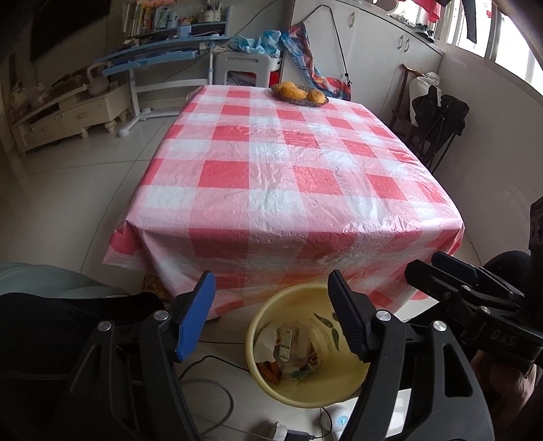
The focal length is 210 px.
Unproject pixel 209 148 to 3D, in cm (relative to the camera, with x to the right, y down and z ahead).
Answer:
(-8.2, -9.8, 26.6)

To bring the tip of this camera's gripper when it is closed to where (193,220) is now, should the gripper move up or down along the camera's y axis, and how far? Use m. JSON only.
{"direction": "up", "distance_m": 0.035}

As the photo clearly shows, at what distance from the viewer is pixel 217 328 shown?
0.490m

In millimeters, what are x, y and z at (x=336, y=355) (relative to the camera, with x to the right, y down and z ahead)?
(147, 300, 377)

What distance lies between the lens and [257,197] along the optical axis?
21.4 cm

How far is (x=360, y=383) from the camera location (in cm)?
22.7

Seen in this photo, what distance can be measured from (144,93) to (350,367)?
6.254ft

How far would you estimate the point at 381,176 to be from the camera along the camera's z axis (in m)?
0.284

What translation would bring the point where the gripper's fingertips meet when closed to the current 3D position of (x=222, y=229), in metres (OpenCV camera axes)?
(-0.043, -0.027, 0.055)

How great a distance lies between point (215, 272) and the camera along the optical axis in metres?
0.253

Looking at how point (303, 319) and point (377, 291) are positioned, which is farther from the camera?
point (303, 319)

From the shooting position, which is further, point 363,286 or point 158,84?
point 158,84

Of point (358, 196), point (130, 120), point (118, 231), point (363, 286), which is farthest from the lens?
point (130, 120)

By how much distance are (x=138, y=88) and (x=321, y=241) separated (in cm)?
158.2

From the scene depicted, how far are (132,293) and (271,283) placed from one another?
46.8 centimetres

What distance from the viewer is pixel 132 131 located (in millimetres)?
1097

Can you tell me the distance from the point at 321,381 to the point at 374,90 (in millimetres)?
1610

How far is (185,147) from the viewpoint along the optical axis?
26.1 centimetres

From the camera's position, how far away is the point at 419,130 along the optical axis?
96.1 centimetres

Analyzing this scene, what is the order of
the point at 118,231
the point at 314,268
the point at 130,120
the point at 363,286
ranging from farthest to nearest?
1. the point at 130,120
2. the point at 363,286
3. the point at 314,268
4. the point at 118,231

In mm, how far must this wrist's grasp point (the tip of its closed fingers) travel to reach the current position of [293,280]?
189

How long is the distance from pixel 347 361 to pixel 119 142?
1504 millimetres

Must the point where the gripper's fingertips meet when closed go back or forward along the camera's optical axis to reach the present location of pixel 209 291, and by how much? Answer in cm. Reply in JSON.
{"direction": "back", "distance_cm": 2.4}

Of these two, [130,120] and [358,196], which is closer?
[358,196]

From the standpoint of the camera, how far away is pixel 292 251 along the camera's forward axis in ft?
0.707

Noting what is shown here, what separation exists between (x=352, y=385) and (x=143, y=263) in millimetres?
354

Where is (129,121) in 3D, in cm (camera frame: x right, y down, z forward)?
(-105.4, -74.3, 117.6)
